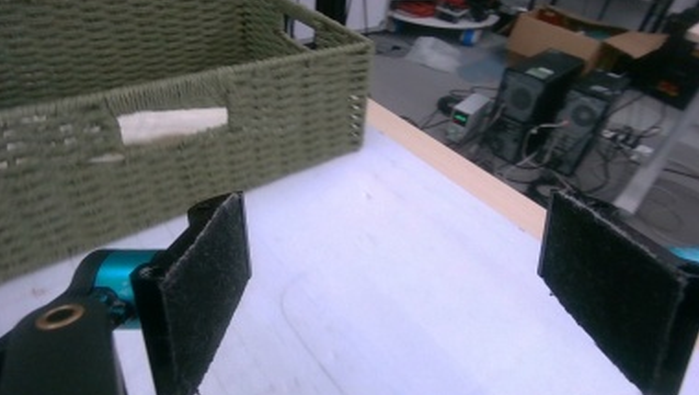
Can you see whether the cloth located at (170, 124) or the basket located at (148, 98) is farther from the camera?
I think the cloth.
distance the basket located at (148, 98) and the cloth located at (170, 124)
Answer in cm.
I'd say 16.0 centimetres.
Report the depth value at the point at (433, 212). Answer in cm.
Depth: 38.5 centimetres.
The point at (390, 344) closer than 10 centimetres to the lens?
nope
